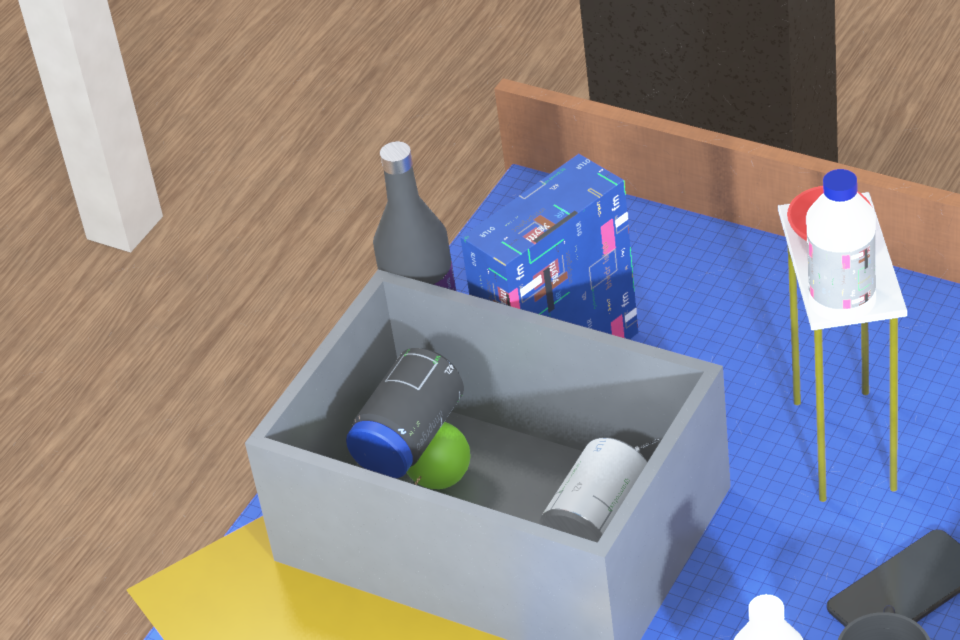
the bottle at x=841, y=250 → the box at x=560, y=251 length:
0.37 meters.
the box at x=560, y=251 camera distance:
2.59 meters.
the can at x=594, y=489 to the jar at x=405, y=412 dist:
0.20 meters.
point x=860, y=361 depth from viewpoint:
2.69 meters.
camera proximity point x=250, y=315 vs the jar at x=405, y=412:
The jar at x=405, y=412.
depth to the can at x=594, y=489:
2.49 meters.
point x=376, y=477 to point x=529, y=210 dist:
0.35 meters.
